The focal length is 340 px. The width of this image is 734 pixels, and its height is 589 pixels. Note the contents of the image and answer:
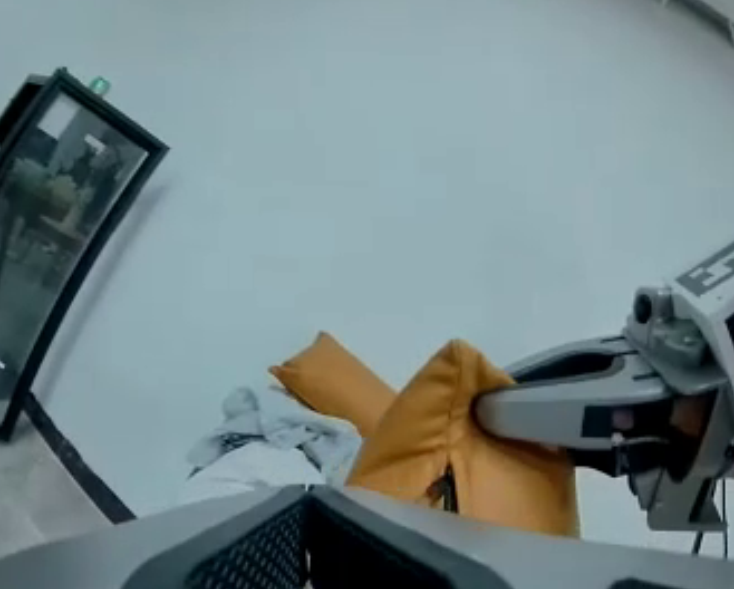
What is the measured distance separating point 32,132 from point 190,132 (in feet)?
1.591

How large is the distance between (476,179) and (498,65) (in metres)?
0.437

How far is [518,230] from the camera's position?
80.0cm

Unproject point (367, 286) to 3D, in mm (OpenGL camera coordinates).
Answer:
(1, 19, -791)

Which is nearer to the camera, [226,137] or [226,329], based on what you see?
[226,329]

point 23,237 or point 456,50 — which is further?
point 456,50

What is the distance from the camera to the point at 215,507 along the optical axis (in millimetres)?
80

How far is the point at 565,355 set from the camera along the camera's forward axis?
208mm

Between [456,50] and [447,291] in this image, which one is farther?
[456,50]

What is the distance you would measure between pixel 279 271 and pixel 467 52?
891mm

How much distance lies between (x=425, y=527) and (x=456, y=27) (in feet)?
4.388

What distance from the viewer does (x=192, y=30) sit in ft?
3.605

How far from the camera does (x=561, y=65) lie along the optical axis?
921 millimetres

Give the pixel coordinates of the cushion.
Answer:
(429, 440)

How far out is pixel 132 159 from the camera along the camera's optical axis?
76.4cm

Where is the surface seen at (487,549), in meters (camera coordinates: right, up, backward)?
(0.029, -0.055, -0.062)

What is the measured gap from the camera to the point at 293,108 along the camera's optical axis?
3.082 ft

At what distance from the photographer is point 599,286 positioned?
75.8 cm
